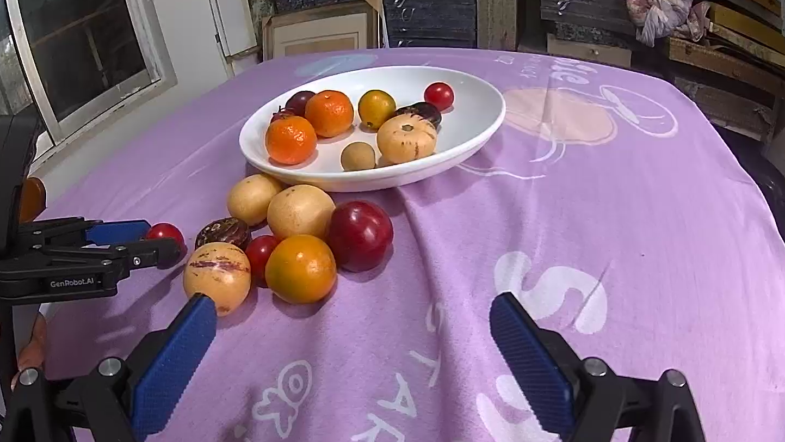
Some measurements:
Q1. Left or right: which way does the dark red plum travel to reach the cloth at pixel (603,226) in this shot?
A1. Right

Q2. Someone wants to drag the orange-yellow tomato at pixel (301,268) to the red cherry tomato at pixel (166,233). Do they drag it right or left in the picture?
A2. Left

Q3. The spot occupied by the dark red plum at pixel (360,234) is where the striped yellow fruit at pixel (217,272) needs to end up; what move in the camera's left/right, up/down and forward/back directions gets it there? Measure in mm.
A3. 77 mm right, 20 mm up, 17 mm forward

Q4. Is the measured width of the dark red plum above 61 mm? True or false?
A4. False

